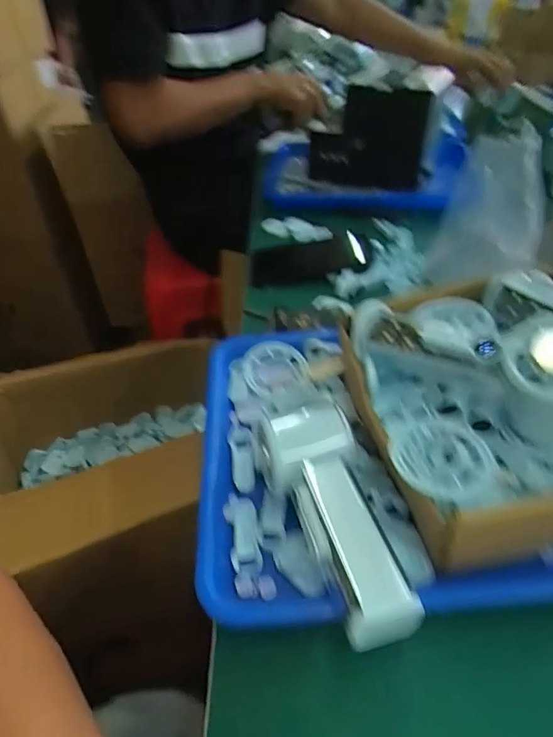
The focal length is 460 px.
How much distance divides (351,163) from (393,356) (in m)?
0.493

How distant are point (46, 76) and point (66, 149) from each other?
0.327m

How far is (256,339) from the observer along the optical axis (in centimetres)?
43.8

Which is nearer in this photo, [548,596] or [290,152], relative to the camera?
[548,596]

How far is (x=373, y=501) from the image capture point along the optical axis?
317mm

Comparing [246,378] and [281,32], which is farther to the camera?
[281,32]

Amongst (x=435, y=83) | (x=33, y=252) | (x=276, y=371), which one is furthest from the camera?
(x=33, y=252)

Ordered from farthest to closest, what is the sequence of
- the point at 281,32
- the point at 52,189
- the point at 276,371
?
1. the point at 52,189
2. the point at 281,32
3. the point at 276,371

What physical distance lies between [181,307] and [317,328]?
0.579 meters

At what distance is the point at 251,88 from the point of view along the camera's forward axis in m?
0.710

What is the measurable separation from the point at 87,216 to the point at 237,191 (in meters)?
0.482

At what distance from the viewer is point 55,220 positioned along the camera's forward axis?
4.101 ft

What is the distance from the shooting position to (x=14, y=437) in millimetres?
765

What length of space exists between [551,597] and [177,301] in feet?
2.723

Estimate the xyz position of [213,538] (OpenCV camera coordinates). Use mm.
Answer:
(-41, 111, 303)

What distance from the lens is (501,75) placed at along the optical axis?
931 mm

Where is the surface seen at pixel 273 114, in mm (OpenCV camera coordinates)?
(-6, -416, 758)

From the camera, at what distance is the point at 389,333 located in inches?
12.61

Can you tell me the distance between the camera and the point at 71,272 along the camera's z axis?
1.363 metres

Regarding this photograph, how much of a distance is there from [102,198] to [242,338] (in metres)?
0.891

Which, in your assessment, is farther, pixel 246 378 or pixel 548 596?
pixel 246 378

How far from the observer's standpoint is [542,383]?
9.45 inches

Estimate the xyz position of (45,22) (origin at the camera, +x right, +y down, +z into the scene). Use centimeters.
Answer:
(-57.3, -86.0, 115.0)
